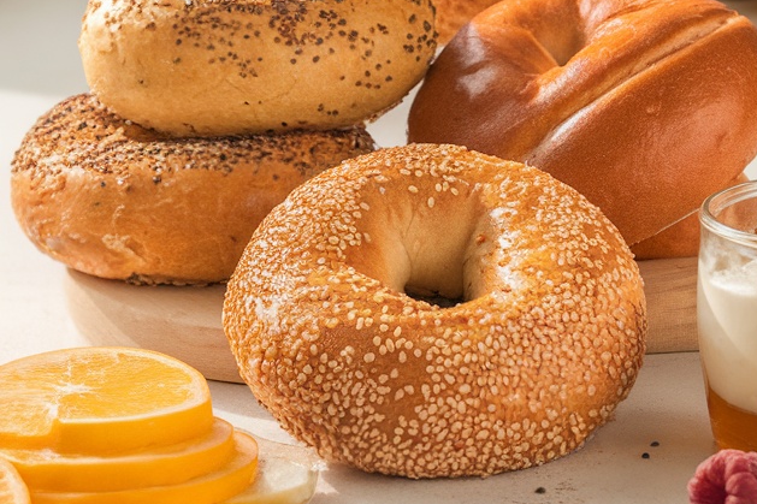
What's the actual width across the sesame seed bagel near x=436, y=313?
11.0 cm
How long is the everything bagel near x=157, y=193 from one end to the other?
10.4 cm
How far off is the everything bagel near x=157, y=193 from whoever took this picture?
75.4 cm
